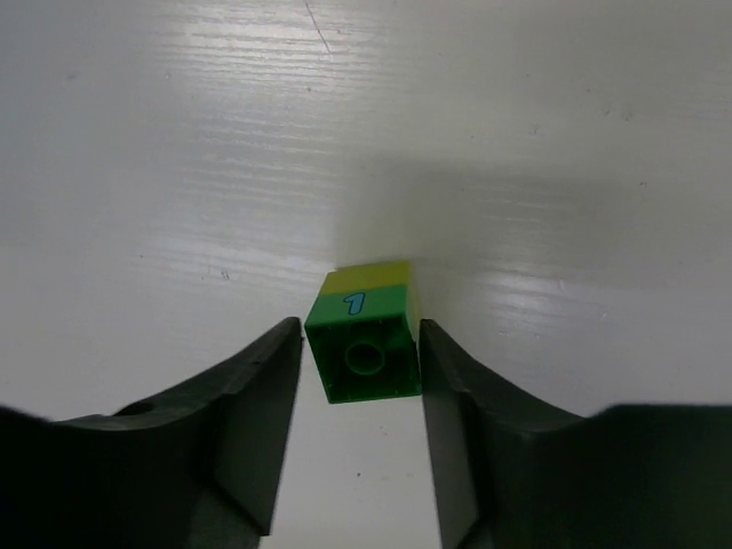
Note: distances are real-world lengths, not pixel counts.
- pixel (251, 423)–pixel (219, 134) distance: 0.106 meters.
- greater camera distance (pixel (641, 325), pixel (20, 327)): Pixel (20, 327).
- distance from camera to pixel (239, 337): 0.193 meters.
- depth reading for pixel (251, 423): 0.092 meters.
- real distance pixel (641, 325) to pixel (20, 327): 0.268 meters.
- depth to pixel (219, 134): 0.157 meters.
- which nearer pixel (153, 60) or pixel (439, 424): Pixel (439, 424).
